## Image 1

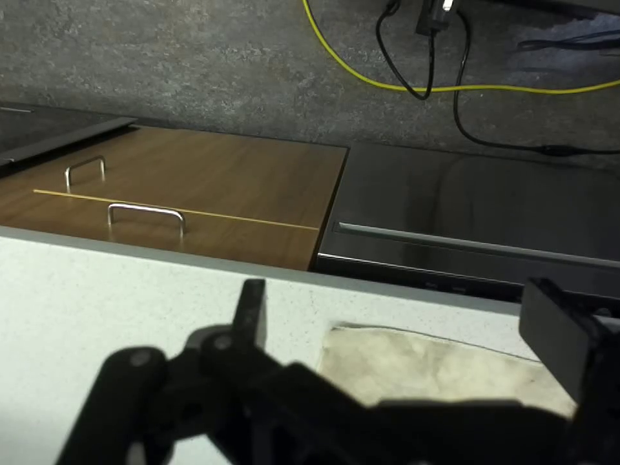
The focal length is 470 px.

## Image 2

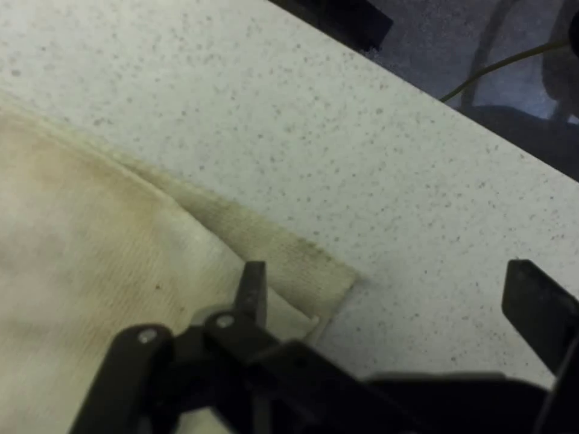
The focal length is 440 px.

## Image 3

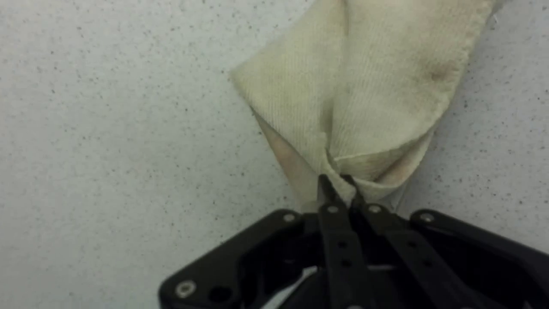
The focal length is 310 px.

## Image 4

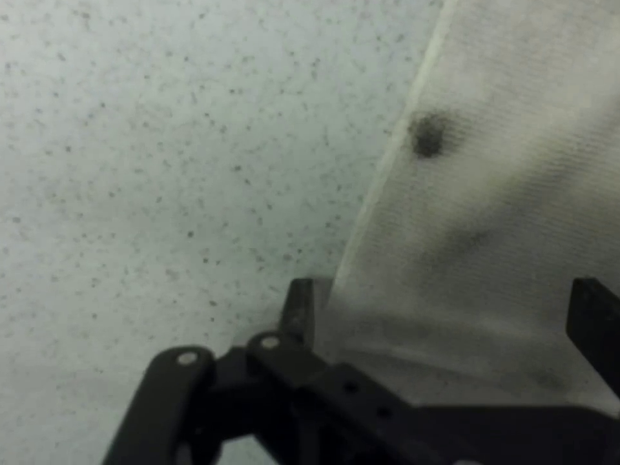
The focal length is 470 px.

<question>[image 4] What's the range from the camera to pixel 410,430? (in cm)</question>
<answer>7.8</answer>
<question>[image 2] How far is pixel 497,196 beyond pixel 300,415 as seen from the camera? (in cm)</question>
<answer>13.8</answer>
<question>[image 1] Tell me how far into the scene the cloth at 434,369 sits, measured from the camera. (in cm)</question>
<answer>51.1</answer>
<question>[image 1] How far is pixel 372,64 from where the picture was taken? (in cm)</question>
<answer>122.8</answer>
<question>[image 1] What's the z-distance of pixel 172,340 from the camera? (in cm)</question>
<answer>55.3</answer>
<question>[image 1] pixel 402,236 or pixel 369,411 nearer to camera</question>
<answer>pixel 369,411</answer>
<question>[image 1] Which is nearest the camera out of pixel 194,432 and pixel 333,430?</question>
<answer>pixel 333,430</answer>
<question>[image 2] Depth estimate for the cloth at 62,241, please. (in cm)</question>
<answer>17.6</answer>
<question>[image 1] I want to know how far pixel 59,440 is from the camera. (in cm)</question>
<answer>64.9</answer>
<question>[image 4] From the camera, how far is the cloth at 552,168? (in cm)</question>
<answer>14.7</answer>
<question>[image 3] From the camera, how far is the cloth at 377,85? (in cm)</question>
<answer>16.2</answer>
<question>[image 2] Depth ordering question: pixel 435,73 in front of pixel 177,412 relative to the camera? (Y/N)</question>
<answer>N</answer>
